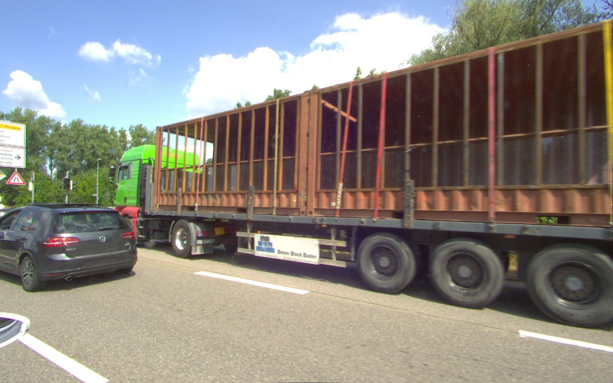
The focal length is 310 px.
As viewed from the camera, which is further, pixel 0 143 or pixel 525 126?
pixel 0 143

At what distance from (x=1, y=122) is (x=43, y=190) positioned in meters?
69.1

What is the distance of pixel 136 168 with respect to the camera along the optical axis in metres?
10.9

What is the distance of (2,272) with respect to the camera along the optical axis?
6.70m

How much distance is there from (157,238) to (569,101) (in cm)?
1146

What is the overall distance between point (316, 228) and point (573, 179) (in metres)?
5.03

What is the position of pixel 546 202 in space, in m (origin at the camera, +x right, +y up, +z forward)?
(3.27, -0.06, 4.28)

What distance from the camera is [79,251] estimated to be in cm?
541

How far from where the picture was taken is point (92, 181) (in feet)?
246

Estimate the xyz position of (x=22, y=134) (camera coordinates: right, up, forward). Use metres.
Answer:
(-16.62, 3.55, 18.33)

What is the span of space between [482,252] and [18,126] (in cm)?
2411

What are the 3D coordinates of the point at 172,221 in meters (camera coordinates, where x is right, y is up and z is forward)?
(-4.38, -0.77, 10.24)

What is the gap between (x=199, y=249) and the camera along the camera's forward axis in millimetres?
8475

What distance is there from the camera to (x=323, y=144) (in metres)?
6.37

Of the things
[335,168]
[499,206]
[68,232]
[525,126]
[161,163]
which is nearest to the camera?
[499,206]

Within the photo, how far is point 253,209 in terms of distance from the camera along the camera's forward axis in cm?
745

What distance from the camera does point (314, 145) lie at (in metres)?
6.46

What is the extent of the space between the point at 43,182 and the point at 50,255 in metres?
88.6

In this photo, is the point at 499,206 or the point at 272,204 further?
the point at 272,204

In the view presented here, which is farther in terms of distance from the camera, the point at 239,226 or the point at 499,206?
the point at 239,226

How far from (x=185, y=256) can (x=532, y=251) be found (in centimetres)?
803

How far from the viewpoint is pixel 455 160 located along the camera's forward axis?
23.4 ft

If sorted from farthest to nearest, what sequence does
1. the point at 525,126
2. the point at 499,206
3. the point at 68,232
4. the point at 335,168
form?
the point at 335,168 > the point at 525,126 > the point at 68,232 > the point at 499,206
